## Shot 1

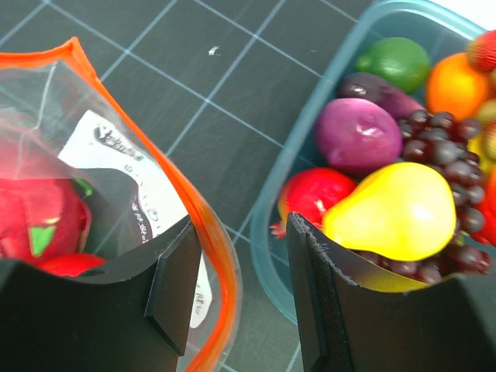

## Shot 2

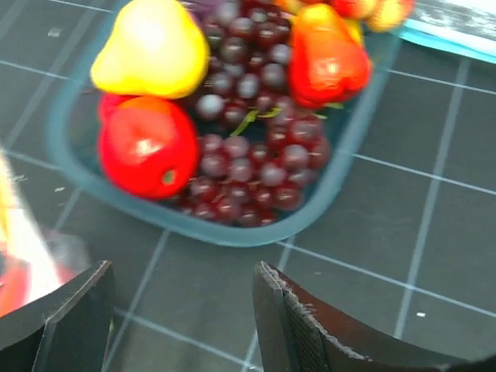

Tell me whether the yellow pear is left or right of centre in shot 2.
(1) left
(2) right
(1)
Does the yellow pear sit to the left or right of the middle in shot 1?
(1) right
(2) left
(1)
